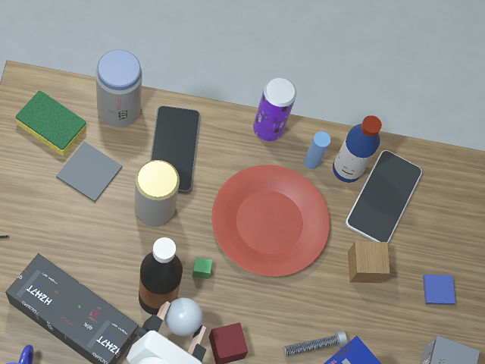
[request] what depth is the plate at <270, 220> at
[reply] The camera is 1.50 meters from the plate at <270, 220>.
[request] How far does the camera sit from the block at <201, 268>?
[reply] It's 1.43 meters away.
[request] I need to know which of the point at <142, 61> and the point at <222, 232> is farther from the camera.
[reply] I'd go with the point at <142, 61>.
[request] Which has the lower depth value, the point at <167, 79> or the point at <195, 152>?
[reply] That's the point at <195, 152>.
